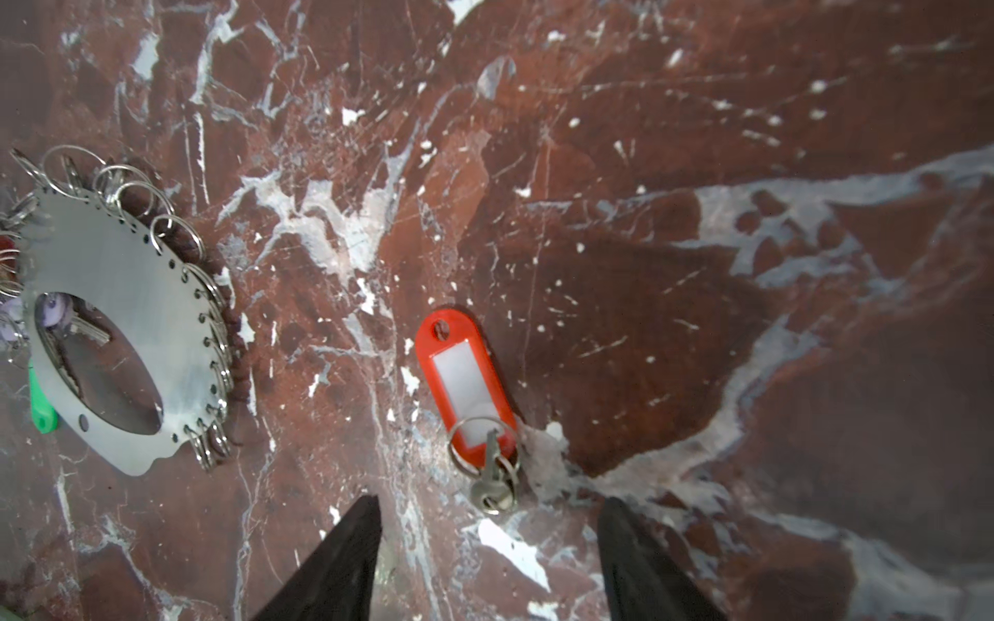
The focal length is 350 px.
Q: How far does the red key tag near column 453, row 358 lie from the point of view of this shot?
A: 11.0 centimeters
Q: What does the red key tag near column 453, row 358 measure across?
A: 2.2 centimeters
